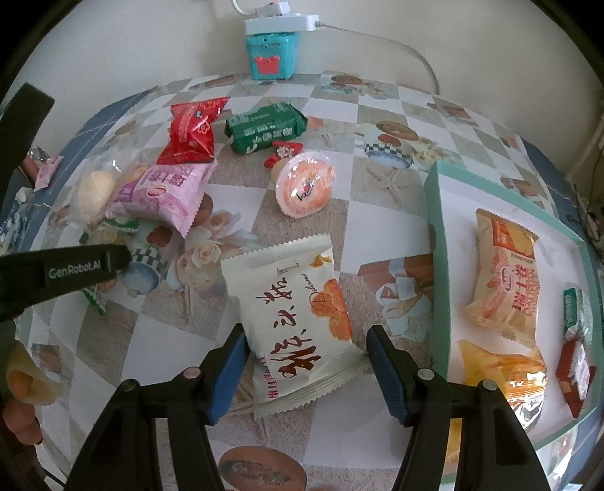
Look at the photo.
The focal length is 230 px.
If I exchange the positions of the white snack packet at column 295, row 313 and the orange packet at column 506, row 275, which way does the white snack packet at column 295, row 313 travel in this photo, left or right?

Right.

If the camera had to dodge the orange packet at column 506, row 275, which way should it dodge, right or left?

Left.

